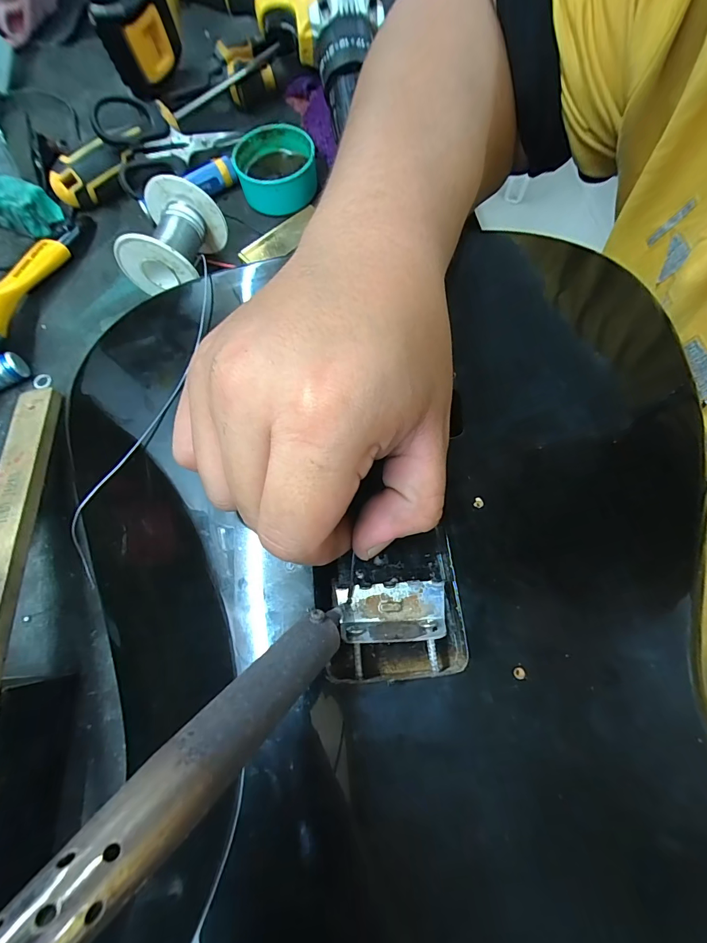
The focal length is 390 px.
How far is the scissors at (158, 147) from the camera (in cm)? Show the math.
Opposite edges: (128, 193), (242, 134)
Real span across the line of sight: about 9.9 cm
Span in pixels = sqrt((242 - 128)^2 + (193 - 134)^2) = 128 px
Depth = focal length * real span / span in pixels = 390 * 9.9 / 128 = 30.2 cm
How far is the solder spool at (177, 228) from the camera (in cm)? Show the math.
Opposite edges: (206, 193), (127, 278)
Real span across the line of sight: about 7.8 cm
Span in pixels = sqrt((206 - 127)^2 + (278 - 193)^2) = 116 px
Depth = focal length * real span / span in pixels = 390 * 7.8 / 116 = 26.2 cm
